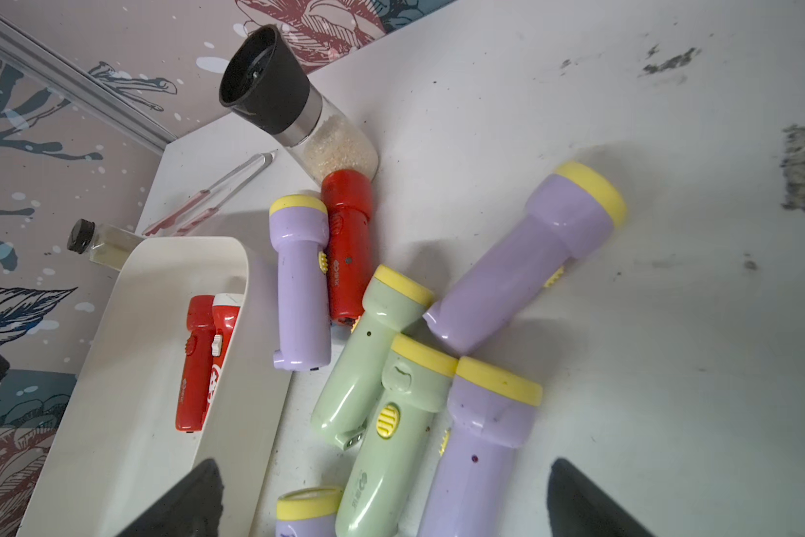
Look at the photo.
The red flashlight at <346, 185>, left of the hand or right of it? Horizontally, the red flashlight at <346, 185> is offset from the gripper to the left.
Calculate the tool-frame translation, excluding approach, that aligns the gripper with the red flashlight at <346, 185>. To line the gripper up with the red flashlight at <346, 185> in its own frame, it should move 35 mm to the left and 36 mm up.
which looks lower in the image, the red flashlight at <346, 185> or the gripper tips In the image, the gripper tips appear lower than the red flashlight at <346, 185>.
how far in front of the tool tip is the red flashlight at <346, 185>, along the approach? The forward distance from the fingertips along the gripper's axis to the red flashlight at <346, 185> is 223 mm.
